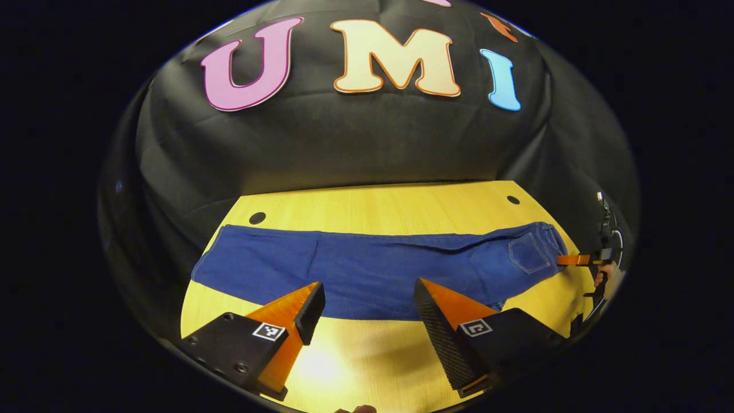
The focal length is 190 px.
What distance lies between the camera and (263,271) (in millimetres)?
314

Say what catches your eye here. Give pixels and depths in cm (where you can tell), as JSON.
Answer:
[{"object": "table", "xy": [390, 206], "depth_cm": 47.4}, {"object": "jeans", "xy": [372, 269], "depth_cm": 31.4}, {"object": "cuffs", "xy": [201, 267]}]

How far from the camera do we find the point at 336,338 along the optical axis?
0.687ft

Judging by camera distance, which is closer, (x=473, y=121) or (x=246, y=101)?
(x=246, y=101)

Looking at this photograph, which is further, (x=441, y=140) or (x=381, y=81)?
(x=441, y=140)

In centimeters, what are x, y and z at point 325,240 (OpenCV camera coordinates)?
(-8.9, 7.5, 38.3)

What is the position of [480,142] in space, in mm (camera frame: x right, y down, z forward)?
(353, -236, 458)

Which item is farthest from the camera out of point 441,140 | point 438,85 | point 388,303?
point 441,140

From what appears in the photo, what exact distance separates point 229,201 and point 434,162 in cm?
73.5

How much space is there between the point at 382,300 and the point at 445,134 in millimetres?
483

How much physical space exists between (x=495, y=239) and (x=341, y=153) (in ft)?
1.50

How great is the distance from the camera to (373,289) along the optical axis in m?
0.28

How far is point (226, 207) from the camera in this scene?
1.847ft

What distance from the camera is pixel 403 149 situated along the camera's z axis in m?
0.47

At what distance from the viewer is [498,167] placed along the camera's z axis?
20.91 inches

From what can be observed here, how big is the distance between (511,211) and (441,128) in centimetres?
34.2

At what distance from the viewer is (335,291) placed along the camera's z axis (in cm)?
28.0

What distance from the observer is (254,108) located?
33.4 centimetres
